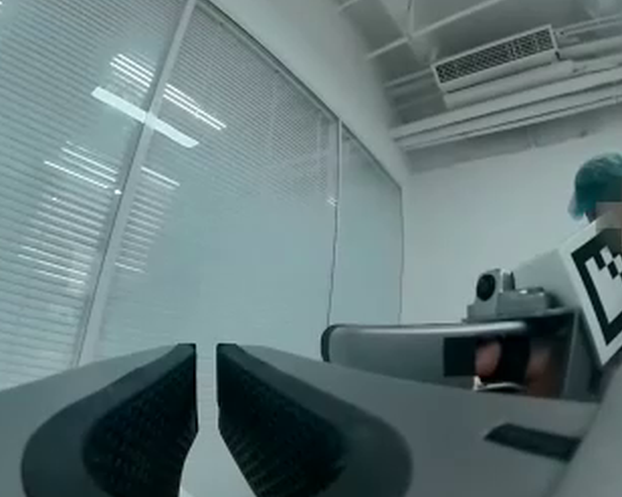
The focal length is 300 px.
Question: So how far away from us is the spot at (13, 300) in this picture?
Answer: about 44.8cm

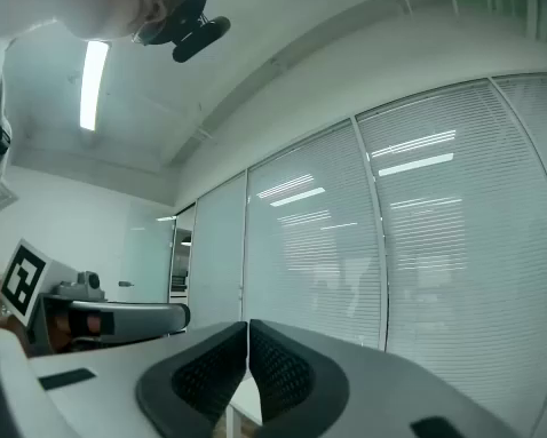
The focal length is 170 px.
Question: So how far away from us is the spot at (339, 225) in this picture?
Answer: about 103.7cm

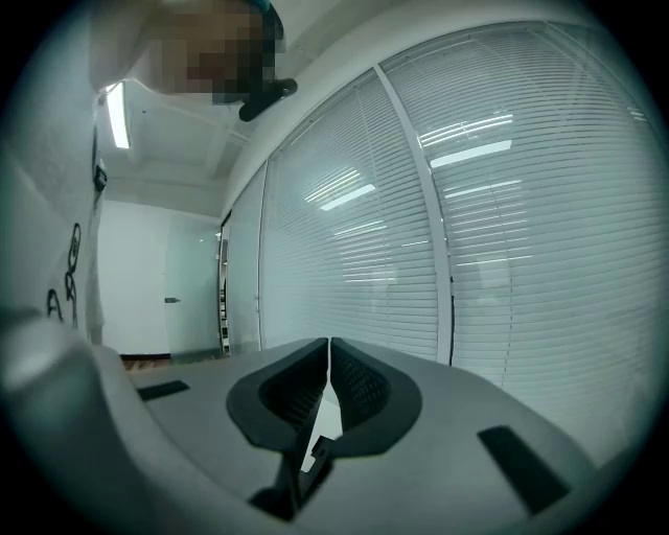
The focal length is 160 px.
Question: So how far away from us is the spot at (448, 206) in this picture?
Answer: about 35.0cm

